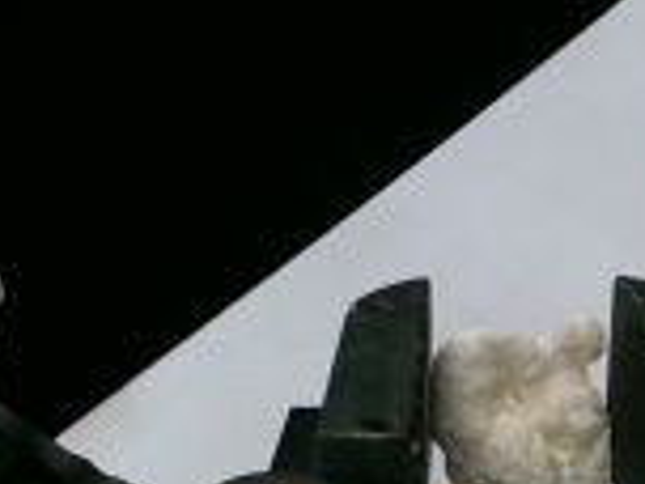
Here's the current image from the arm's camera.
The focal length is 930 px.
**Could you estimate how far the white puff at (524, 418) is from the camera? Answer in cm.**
around 9cm

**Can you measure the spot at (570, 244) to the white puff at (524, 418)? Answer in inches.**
around 13in

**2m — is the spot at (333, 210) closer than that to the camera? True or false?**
true

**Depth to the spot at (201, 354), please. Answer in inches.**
around 21in

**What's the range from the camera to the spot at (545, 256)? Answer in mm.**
around 401mm

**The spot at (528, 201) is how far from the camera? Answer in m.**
around 0.45m

